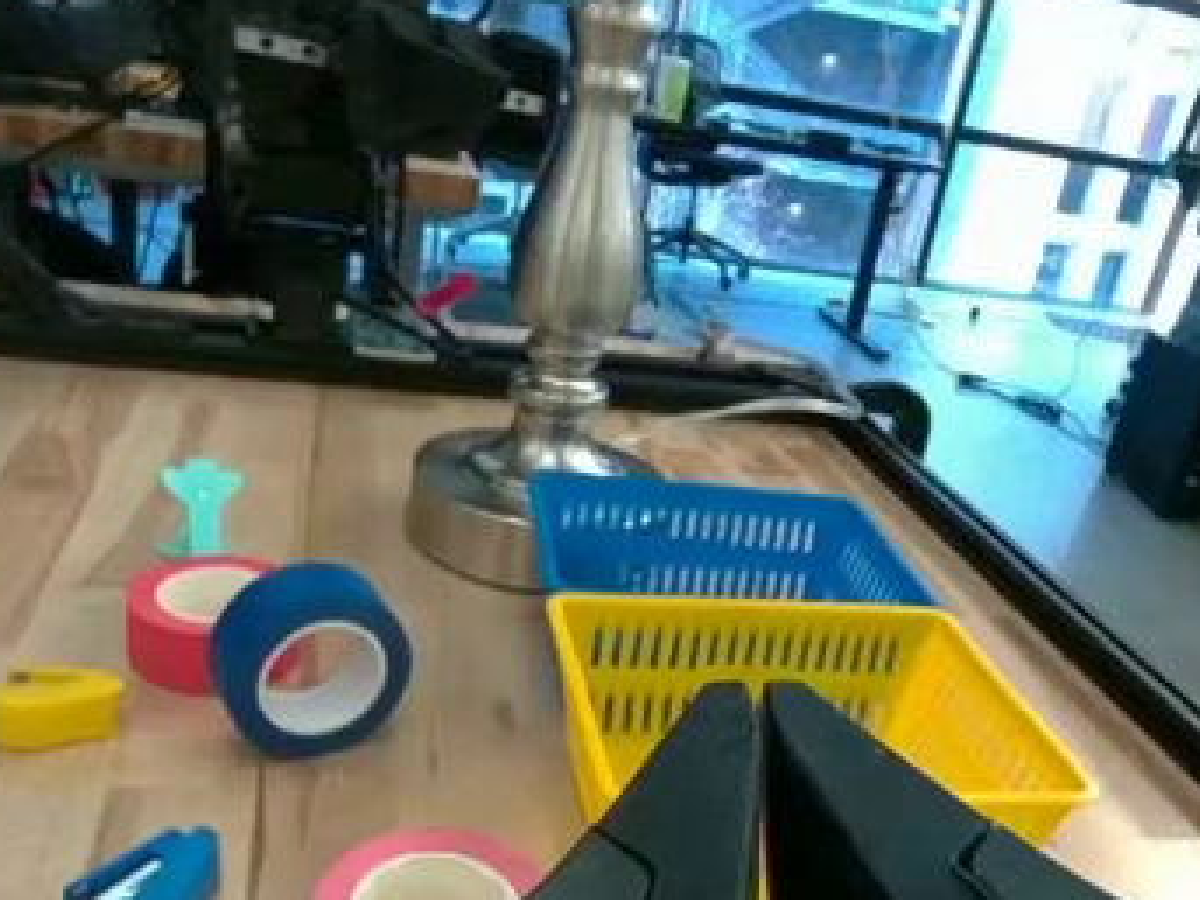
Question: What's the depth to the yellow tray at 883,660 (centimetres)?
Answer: 42.7 cm

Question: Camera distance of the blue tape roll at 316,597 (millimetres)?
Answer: 360 mm

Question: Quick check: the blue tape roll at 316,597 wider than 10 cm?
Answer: no

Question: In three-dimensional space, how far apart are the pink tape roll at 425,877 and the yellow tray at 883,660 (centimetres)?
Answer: 19.4 cm

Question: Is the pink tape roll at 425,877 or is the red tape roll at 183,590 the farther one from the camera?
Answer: the red tape roll

